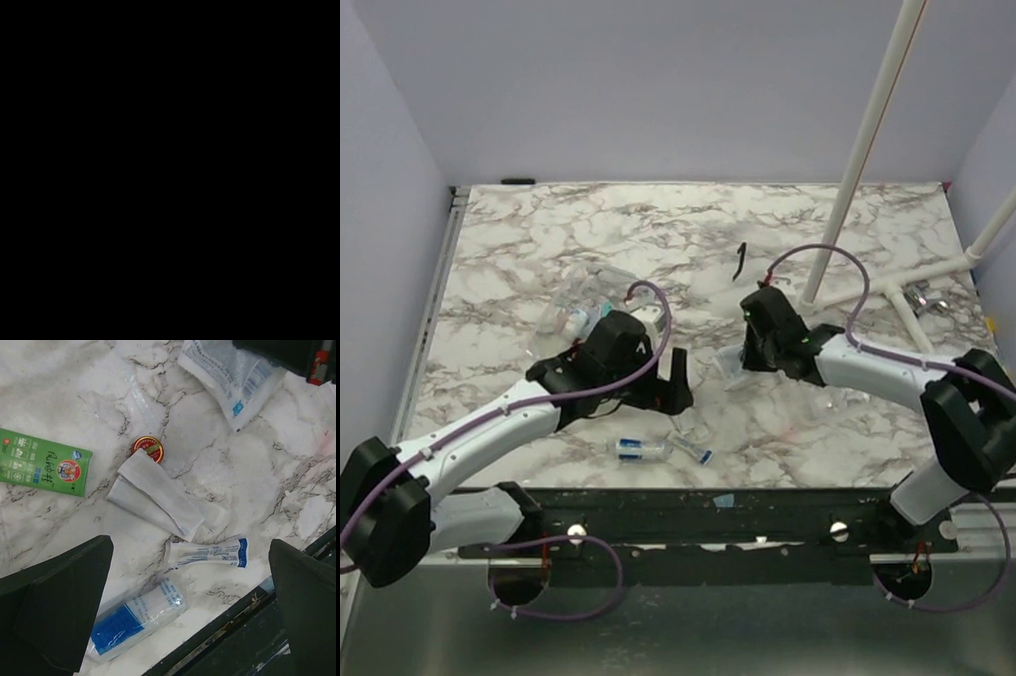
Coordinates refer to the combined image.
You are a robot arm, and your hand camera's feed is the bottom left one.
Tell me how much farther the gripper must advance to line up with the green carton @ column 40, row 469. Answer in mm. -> 57 mm
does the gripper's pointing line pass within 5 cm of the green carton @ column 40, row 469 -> no
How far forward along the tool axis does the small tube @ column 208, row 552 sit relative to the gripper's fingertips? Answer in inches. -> 2.1 in
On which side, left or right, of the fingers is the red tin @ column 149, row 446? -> left
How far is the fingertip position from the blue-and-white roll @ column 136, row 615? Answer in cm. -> 10.4 cm
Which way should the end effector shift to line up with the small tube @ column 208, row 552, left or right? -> right
